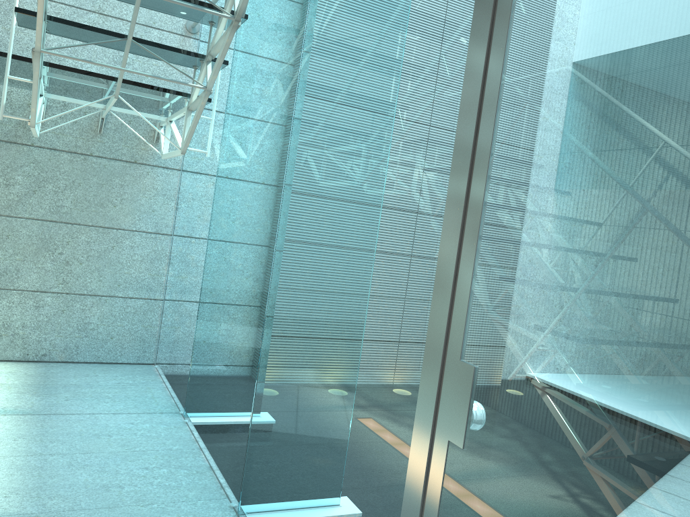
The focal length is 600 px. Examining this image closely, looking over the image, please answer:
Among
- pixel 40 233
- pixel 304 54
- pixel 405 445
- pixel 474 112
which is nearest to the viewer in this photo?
pixel 474 112

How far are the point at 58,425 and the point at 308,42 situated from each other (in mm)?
1913

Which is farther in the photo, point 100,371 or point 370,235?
point 100,371

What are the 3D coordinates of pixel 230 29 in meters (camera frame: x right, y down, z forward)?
(-0.42, -0.77, 2.19)

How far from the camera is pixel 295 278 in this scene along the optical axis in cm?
179

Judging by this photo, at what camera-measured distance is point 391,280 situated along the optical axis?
1299mm

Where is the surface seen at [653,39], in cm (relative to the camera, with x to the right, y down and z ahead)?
(40, -26, 78)

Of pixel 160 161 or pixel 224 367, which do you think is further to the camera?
pixel 160 161

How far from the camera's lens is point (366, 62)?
1532 mm

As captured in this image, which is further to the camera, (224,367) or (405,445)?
(224,367)

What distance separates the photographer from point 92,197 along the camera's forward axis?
346 centimetres

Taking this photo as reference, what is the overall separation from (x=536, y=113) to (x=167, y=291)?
3016mm

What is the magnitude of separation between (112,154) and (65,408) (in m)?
1.48

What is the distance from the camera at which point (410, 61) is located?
4.38ft

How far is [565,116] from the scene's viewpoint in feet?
2.95

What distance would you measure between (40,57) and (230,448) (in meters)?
1.60

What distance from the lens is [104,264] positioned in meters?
3.52

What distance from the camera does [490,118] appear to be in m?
1.05

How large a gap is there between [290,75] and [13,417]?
1891mm

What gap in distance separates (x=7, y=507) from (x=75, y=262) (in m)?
1.82

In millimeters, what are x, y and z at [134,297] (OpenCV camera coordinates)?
(-1275, 364, 3615)

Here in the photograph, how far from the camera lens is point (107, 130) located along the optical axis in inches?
137

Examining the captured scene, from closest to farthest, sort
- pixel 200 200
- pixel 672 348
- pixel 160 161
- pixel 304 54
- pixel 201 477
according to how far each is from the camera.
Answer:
pixel 672 348, pixel 304 54, pixel 201 477, pixel 200 200, pixel 160 161
